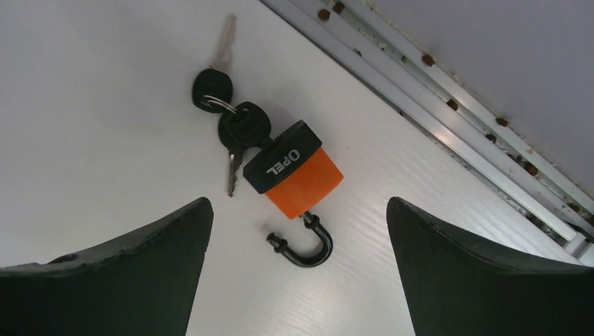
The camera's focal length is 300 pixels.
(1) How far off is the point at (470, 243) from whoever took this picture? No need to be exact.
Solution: About 3 in
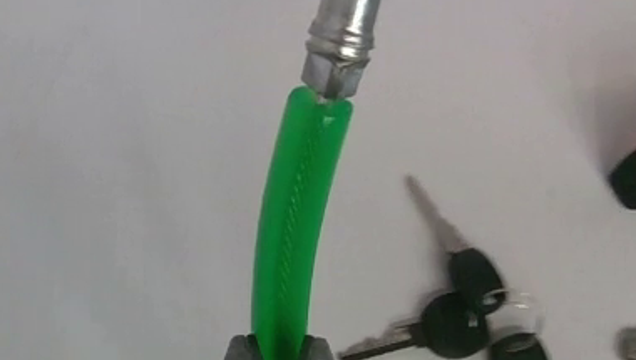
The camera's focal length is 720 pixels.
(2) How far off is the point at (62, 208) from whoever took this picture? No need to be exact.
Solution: About 9 in
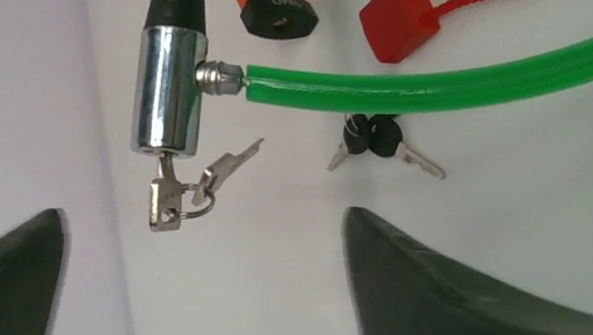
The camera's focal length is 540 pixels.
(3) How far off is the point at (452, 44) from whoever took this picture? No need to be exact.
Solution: About 11 in
